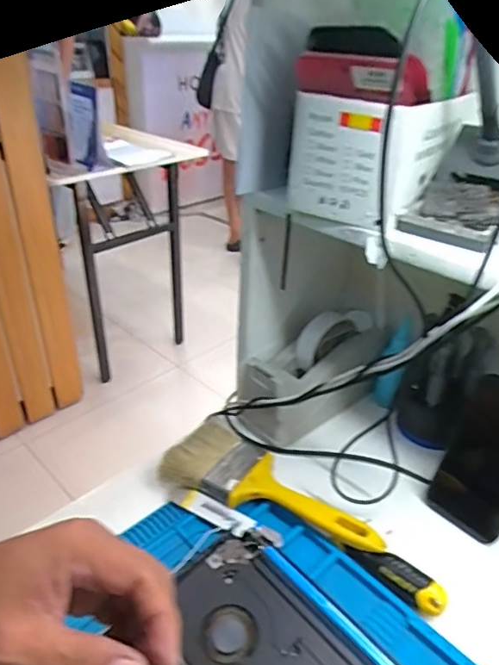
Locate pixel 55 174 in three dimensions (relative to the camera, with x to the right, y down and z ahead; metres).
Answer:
(-0.538, -0.438, 1.415)

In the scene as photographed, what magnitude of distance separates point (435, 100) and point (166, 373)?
1595 mm

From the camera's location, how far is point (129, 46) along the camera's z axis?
8.092 feet

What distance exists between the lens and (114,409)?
1769 millimetres

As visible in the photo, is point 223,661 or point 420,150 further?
point 420,150

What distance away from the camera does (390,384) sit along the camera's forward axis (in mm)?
635

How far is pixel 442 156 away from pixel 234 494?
362 millimetres

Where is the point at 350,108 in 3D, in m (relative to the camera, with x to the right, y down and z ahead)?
(0.076, -0.168, 0.383)

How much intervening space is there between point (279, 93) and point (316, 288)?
231 mm

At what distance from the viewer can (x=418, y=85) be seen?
36.2cm

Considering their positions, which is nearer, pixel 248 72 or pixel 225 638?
pixel 225 638

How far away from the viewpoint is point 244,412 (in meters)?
0.560

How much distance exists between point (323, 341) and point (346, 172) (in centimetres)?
23.2

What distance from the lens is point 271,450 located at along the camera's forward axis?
560mm

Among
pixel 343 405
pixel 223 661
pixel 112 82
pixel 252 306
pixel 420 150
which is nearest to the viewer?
pixel 223 661

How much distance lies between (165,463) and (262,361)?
0.169 meters

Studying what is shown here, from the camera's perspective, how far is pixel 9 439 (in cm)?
164.4

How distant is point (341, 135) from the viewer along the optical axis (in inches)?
15.36

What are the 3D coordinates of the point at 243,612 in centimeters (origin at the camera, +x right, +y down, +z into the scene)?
(-0.4, 20.7, 37.7)

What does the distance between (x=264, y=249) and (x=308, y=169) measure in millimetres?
128

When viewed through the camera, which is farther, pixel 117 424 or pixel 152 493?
pixel 117 424

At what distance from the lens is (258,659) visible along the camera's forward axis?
35.0cm

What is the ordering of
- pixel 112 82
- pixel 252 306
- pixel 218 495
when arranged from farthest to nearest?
pixel 112 82
pixel 252 306
pixel 218 495
